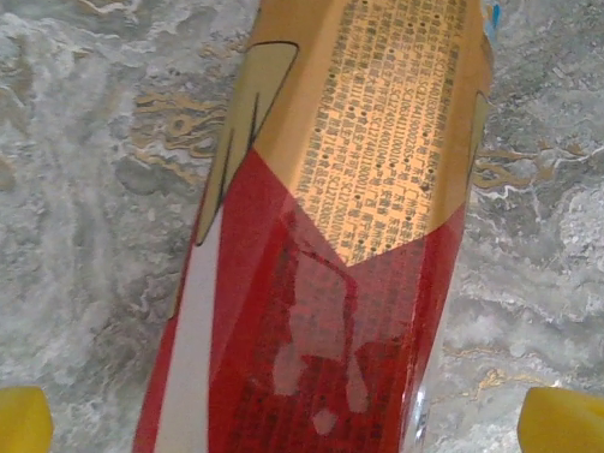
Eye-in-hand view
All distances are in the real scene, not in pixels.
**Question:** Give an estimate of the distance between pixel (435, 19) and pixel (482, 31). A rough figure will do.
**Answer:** 13 mm

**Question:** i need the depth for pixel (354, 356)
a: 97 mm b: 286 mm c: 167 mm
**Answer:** a

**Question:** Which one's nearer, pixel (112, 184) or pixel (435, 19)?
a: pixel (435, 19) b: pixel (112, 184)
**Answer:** a

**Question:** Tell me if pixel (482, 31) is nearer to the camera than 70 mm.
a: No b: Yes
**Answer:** a

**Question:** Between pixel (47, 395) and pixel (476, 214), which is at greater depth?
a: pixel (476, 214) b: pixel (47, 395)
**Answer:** a

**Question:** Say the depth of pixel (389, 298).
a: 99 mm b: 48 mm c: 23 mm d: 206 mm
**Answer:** a

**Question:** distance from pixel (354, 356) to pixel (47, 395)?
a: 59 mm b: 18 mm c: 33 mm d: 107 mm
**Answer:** d

